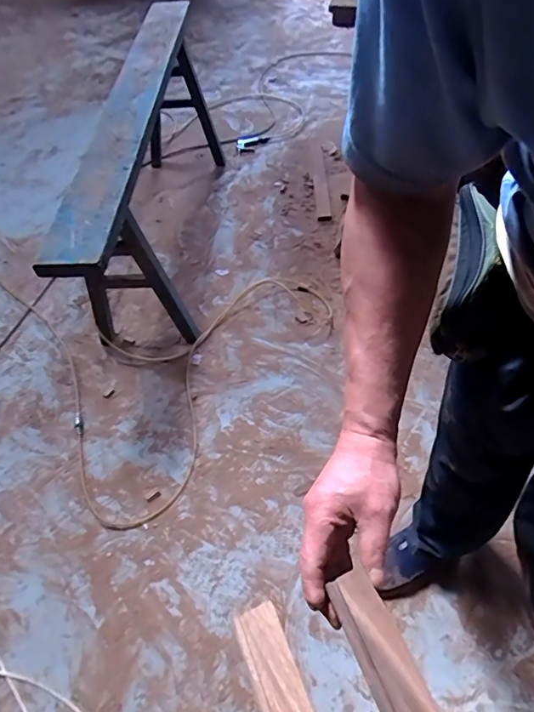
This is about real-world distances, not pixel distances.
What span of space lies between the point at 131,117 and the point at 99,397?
75.5cm

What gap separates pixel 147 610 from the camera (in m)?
1.007

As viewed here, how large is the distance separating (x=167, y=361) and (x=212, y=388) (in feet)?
0.561

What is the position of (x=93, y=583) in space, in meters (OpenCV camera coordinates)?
(-0.392, 0.515, 1.047)

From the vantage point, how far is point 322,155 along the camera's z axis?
1939mm

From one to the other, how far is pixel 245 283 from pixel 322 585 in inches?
50.23

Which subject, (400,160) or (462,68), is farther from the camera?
(400,160)

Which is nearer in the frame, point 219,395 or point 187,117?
point 219,395

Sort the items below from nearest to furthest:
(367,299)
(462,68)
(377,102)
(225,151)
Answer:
(462,68), (377,102), (367,299), (225,151)

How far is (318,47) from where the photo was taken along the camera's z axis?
97.29 inches

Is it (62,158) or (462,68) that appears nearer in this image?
(462,68)

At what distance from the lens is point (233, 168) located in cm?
194.4

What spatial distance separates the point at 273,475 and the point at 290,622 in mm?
329

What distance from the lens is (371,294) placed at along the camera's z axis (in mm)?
390

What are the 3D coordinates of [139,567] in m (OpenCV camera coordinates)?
(-0.291, 0.482, 1.058)

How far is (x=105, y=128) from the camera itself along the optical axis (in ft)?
3.966

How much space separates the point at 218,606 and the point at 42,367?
85.1 centimetres

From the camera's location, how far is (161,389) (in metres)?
1.343

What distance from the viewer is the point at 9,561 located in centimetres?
107.9

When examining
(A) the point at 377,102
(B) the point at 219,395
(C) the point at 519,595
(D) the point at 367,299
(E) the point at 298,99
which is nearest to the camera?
(A) the point at 377,102

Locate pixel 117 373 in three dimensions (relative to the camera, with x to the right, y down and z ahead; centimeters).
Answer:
(-43.7, 5.1, 138.3)

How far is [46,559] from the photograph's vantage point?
1079 millimetres

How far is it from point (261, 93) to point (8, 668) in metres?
2.346
